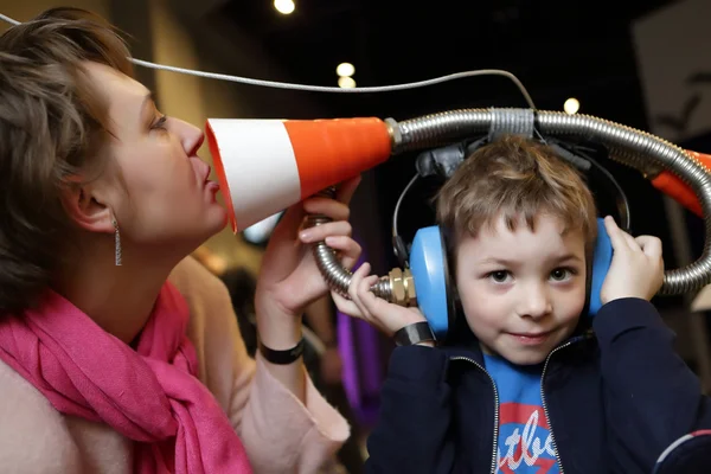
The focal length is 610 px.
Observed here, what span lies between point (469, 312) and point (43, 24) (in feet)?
2.07

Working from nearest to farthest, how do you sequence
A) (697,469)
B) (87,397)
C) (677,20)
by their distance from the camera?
1. (697,469)
2. (87,397)
3. (677,20)

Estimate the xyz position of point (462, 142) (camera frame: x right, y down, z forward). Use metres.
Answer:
(0.15, -0.13, 0.85)

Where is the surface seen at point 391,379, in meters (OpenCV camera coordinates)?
(0.04, 0.17, 0.74)

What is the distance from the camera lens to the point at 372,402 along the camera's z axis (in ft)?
4.16

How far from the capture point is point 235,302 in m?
1.21

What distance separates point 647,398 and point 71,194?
67 cm

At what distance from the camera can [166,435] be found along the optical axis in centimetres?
79

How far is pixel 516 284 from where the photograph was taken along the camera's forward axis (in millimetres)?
707

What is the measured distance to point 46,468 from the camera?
66cm

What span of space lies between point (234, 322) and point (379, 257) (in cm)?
29

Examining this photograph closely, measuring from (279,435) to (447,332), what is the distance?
0.34m

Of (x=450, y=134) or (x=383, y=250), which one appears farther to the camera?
(x=383, y=250)

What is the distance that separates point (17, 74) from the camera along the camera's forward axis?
693 mm

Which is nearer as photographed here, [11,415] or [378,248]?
[11,415]

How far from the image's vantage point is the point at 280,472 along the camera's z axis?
0.97m

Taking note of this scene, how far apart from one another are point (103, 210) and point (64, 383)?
0.21 m

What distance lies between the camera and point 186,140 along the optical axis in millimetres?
803

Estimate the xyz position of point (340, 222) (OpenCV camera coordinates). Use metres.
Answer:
(-0.02, -0.02, 0.88)

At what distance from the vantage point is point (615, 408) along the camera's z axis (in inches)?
26.8

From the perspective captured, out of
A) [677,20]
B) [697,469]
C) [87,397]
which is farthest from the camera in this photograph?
[677,20]

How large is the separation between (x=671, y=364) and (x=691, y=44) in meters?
0.68

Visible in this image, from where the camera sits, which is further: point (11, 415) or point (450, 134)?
point (450, 134)
